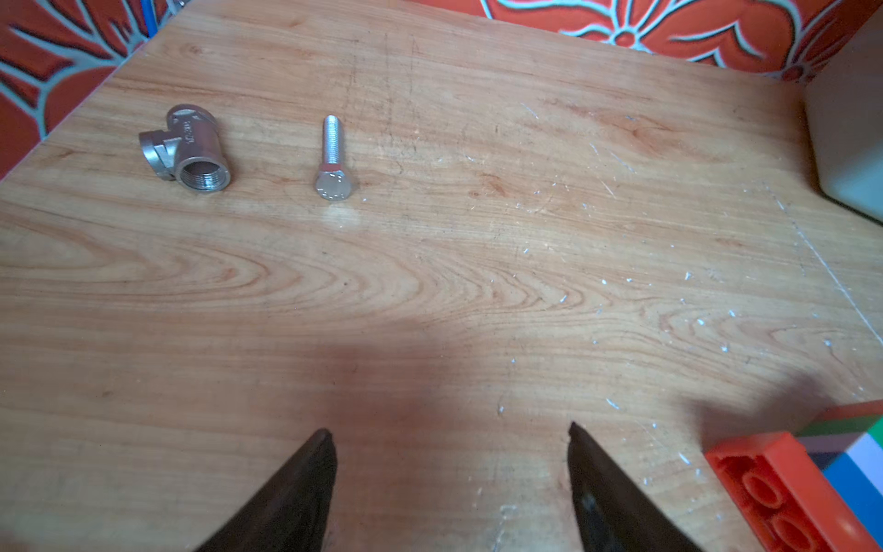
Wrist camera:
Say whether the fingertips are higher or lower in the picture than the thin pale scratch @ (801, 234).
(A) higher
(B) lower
B
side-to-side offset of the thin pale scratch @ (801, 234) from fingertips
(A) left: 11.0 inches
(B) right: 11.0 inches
B
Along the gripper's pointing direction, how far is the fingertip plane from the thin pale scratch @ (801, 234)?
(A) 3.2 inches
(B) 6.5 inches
B
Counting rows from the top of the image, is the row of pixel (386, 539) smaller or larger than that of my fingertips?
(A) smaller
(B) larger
B
